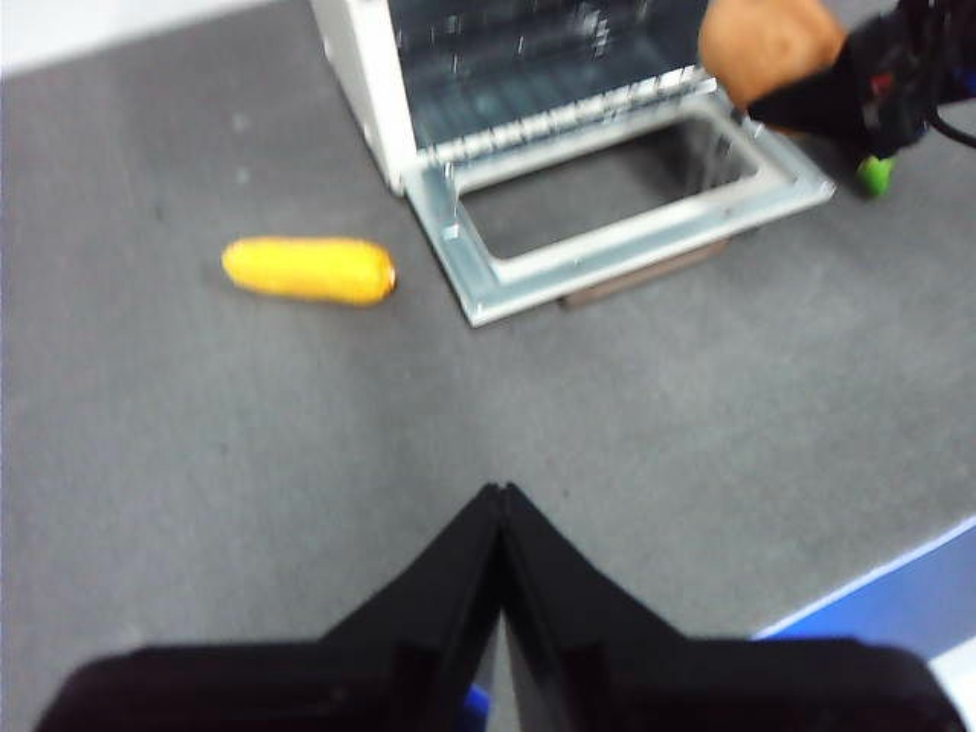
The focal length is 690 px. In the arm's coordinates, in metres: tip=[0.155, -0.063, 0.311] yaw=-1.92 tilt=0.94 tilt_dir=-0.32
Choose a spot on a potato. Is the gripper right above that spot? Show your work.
Potato: at (766, 43)
Where the gripper would land: below the picture
Gap right in the picture ≈ 0.149 m
Gap up in the picture ≈ 0.332 m
Picture right, in the arm's axes = (cos(yaw), sin(yaw)) = (cos(-1.92), sin(-1.92)) = (-0.342, -0.940)
Picture up, in the arm's axes = (-sin(yaw), cos(yaw)) = (0.940, -0.342)
Move = gap right × picture right + gap up × picture up = 0.149 × (-0.342, -0.940) + 0.332 × (0.940, -0.342) = (0.261, -0.254) m
New position = tip + move = (0.155, -0.063) + (0.261, -0.254) = (0.416, -0.317) m
Length of the move = √(0.261² + (-0.254)²) = 0.364 m
Lined up (within 0.02 m)? 0.364 ≥ 0.02, so no
